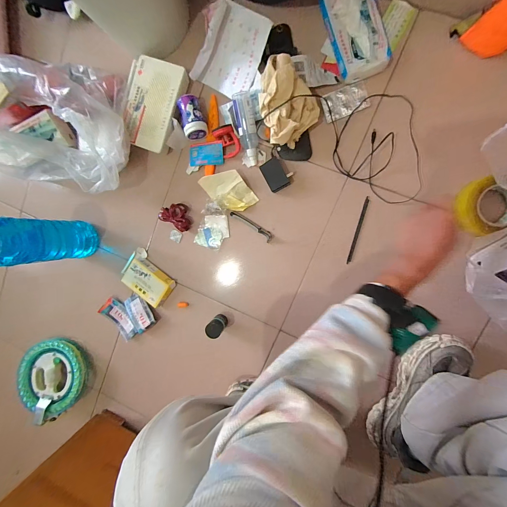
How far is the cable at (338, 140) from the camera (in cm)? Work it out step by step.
Opposite edges: (263, 117), (413, 117)
True size parallel to the image plane ≈ 30.9 cm
Apparent size = 413 - 263 = 150 px
Focal length ≈ 260 px
Depth = focal length * true size / apparent size = 260 * 30.9 / 150 = 53.6 cm
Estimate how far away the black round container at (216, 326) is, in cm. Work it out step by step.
Opposite edges: (226, 315), (207, 337)
True size parallel to the image plane ≈ 6.8 cm
Apparent size = sqrt((226 - 207)^2 + (337 - 315)^2) = 29 px
Depth = focal length * true size / apparent size = 260 * 6.8 / 29 = 61.0 cm
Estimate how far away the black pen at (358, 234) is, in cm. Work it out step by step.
Opposite edges: (368, 196), (347, 264)
True size parallel to the image plane ≈ 16.1 cm
Apparent size = sqrt((368 - 347)^2 + (264 - 196)^2) = 71 px
Depth = focal length * true size / apparent size = 260 * 16.1 / 71 = 59.0 cm
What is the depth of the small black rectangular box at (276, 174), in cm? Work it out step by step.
Opposite edges: (267, 160), (283, 188)
True size parallel to the image plane ≈ 7.4 cm
Apparent size = sqrt((283 - 267)^2 + (188 - 160)^2) = 32 px
Depth = focal length * true size / apparent size = 260 * 7.4 / 32 = 60.1 cm
